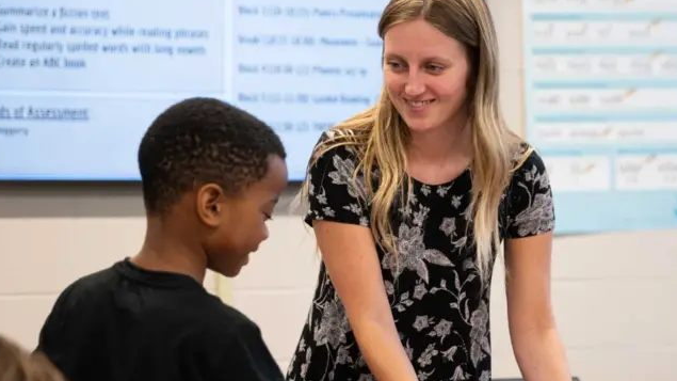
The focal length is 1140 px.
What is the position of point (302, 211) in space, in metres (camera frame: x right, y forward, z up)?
(-0.12, 3.65, -0.07)

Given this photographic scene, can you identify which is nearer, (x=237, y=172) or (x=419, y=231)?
(x=237, y=172)

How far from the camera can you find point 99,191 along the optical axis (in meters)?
3.51

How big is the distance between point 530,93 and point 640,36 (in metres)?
0.44

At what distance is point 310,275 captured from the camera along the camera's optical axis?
3659 millimetres

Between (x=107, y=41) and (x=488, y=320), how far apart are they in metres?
1.93

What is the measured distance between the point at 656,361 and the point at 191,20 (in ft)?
6.36

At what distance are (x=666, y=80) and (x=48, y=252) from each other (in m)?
2.11

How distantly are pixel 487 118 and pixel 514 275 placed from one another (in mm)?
286

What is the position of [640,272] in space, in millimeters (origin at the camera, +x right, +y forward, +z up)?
(1039, 3854, -282)

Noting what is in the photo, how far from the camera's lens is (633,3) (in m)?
3.84

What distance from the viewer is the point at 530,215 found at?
1.93 metres

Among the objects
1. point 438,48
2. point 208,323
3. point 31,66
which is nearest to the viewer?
point 208,323

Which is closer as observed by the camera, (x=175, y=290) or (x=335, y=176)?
(x=175, y=290)

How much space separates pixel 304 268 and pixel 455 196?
1.82 meters

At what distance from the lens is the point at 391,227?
6.09 ft

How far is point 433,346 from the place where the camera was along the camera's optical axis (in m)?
1.86

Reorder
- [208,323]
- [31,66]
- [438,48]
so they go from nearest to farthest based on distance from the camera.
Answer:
[208,323] → [438,48] → [31,66]

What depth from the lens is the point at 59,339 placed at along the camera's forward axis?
1.19m

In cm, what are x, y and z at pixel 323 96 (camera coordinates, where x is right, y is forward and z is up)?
(-5, 361, 30)

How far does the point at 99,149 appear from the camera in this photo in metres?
3.46

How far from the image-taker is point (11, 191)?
3.47 m

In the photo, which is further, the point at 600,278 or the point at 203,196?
the point at 600,278
